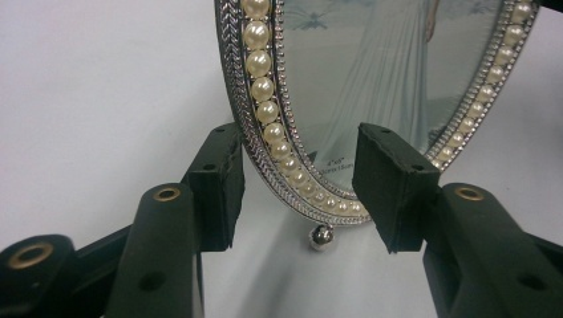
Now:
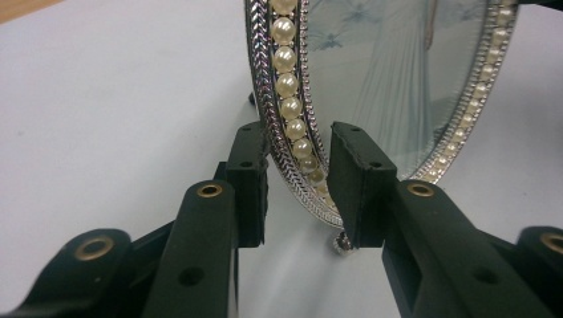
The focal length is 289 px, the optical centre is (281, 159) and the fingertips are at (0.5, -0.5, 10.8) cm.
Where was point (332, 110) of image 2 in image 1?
[311, 96]
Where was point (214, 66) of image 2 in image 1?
[191, 58]
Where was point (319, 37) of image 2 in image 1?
[300, 15]
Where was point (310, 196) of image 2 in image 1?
[293, 197]
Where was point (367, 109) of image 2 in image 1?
[352, 99]
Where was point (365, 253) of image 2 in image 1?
[342, 247]
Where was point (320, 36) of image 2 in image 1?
[302, 14]
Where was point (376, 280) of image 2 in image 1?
[353, 274]
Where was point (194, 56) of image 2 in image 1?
[169, 46]
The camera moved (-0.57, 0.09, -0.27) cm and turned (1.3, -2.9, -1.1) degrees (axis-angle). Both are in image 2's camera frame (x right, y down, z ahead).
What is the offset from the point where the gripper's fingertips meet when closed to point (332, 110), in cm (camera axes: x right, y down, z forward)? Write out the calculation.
Same point in image 1: (311, 96)
Lens distortion: small
Corrected for the turn = (311, 96) rotated by (-1.3, 2.9, 1.1) degrees = (327, 103)
Parallax in y = 103 − 110 = -7 px, too small to triangulate
Depth ≈ 12.4 cm
Right of the camera = (x − centre x) × depth ÷ focal length = (332 − 281) × 12.4 ÷ 289 = 2.2 cm
Down from the camera = (y − centre y) × depth ÷ focal length = (110 − 159) × 12.4 ÷ 289 = -2.1 cm
Offset = (right, down, depth) − fingertips = (2.2, -2.1, 12.4) − (0.5, -0.5, 10.8) = (1.7, -1.6, 1.6) cm
Is that point where the fingertips would close? no
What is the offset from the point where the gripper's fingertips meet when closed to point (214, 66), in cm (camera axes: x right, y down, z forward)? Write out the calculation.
Same point in image 1: (191, 58)
Lens distortion: small
Corrected for the turn = (191, 58) rotated by (-1.3, 2.9, 1.1) degrees = (209, 65)
Parallax in x = 209 − 214 = -5 px, too small to triangulate
Depth ≈ 24.5 cm
Right of the camera = (x − centre x) × depth ÷ focal length = (214 − 281) × 24.5 ÷ 289 = -5.7 cm
Down from the camera = (y − centre y) × depth ÷ focal length = (66 − 159) × 24.5 ÷ 289 = -7.9 cm
Offset = (right, down, depth) − fingertips = (-5.7, -7.9, 24.5) − (0.5, -0.5, 10.8) = (-6.2, -7.4, 13.7) cm
Is that point where the fingertips would close? no
